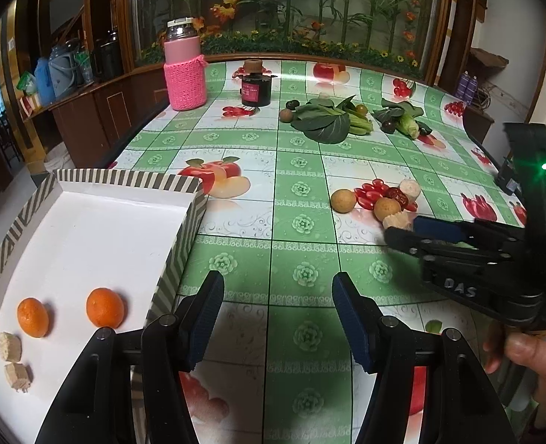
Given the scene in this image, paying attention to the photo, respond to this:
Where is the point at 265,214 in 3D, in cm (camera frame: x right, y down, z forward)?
(-0.7, -0.7, 21.9)

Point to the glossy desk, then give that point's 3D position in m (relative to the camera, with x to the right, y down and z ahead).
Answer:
(302, 157), at (0.038, -0.082, 0.284)

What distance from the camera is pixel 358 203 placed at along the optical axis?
23.5 cm

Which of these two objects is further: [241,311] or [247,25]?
[247,25]

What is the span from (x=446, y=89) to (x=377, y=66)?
0.612 m

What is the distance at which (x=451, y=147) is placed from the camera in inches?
14.78

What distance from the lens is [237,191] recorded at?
0.239 meters

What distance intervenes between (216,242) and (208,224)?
22 millimetres

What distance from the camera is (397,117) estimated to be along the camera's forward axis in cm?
35.6

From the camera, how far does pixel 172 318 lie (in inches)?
3.03

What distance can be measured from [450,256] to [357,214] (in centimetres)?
11.8

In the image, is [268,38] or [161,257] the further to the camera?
[268,38]

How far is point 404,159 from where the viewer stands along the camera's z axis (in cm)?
30.6

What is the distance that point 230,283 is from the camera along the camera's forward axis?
17.1 centimetres

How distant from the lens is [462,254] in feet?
0.349

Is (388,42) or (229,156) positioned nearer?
(229,156)

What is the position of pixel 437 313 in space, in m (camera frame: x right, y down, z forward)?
(0.144, 0.080, 0.151)

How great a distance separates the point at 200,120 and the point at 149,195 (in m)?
0.212
